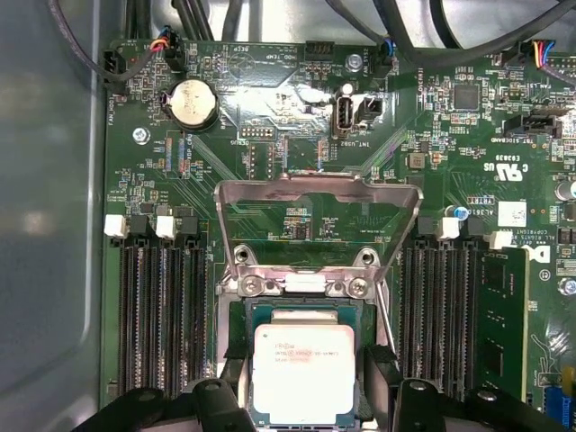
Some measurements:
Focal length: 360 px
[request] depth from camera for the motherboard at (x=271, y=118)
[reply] roughly 0.161 m
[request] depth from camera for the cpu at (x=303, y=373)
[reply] roughly 0.152 m
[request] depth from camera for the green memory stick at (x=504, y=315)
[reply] roughly 0.139 m
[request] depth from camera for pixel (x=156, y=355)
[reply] roughly 0.158 m
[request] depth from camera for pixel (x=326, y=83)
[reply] roughly 0.162 m
